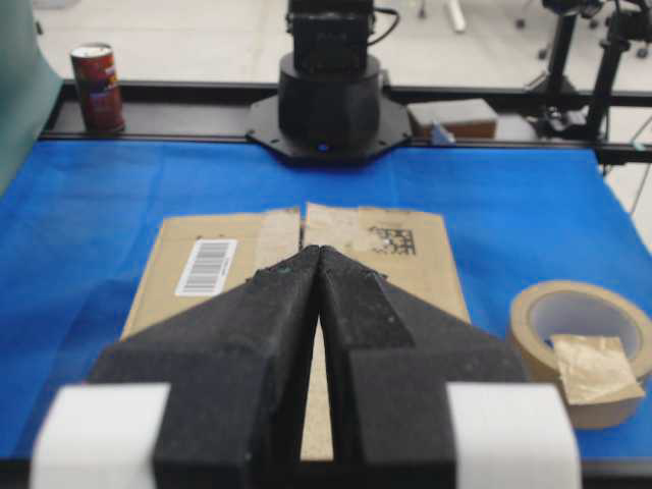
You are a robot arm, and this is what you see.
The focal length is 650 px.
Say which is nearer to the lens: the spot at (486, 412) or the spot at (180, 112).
Should be the spot at (486, 412).
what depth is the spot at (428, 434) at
It's about 63 mm away.
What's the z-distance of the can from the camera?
It's roughly 820 mm from the lens.
